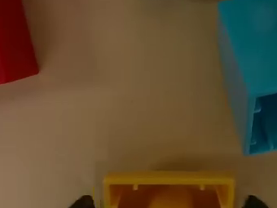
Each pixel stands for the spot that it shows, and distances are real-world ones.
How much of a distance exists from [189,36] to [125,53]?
2.0 centimetres

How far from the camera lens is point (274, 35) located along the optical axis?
6.9 centimetres

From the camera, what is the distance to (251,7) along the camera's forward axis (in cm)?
7.5

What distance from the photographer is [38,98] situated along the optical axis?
10.2 centimetres

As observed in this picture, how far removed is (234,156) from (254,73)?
42mm

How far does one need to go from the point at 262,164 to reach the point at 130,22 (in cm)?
6.0

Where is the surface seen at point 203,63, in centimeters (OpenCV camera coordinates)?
(2.0, -1.2, 9.4)

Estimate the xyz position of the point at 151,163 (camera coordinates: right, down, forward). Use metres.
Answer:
(0.004, 0.019, 0.103)

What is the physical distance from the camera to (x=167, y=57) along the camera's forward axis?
9.5 centimetres

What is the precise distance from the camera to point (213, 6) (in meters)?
0.091

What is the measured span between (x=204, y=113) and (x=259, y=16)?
3.5cm

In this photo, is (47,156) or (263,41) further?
(47,156)

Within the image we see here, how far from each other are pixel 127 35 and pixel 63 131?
0.037 m

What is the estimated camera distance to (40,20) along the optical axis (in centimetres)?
9.7

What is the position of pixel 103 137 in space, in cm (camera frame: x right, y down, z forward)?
(-1.1, 1.1, 10.3)

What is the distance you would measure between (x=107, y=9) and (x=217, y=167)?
0.060 meters

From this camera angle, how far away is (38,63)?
100 millimetres

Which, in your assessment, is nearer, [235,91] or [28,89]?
[235,91]

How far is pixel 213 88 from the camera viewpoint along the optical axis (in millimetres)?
95

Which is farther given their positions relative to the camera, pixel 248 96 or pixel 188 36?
pixel 188 36

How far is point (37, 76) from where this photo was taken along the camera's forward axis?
10.1cm
